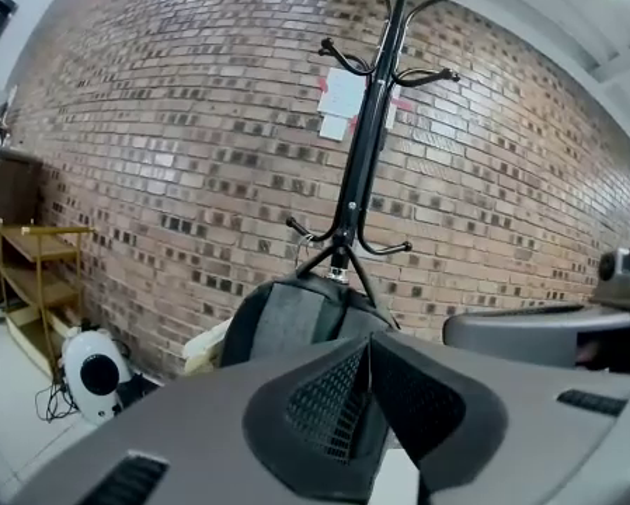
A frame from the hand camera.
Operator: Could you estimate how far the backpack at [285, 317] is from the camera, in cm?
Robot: 26.3 centimeters.
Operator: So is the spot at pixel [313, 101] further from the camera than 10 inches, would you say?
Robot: Yes.
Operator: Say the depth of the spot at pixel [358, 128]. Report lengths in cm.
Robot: 34.8 centimeters.
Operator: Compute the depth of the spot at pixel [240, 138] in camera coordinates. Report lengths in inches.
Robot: 29.3 inches.
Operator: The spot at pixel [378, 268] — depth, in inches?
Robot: 29.7 inches.
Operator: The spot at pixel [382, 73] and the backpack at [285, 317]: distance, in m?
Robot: 0.446 meters.
